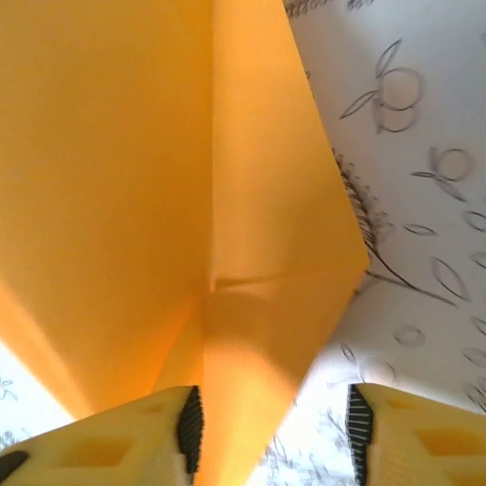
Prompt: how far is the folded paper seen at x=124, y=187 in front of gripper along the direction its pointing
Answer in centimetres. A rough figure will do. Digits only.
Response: 3

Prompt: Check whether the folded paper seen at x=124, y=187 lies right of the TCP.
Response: No

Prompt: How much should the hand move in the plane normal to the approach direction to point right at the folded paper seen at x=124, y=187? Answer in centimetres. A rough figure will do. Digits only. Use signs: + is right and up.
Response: [-4, 4]

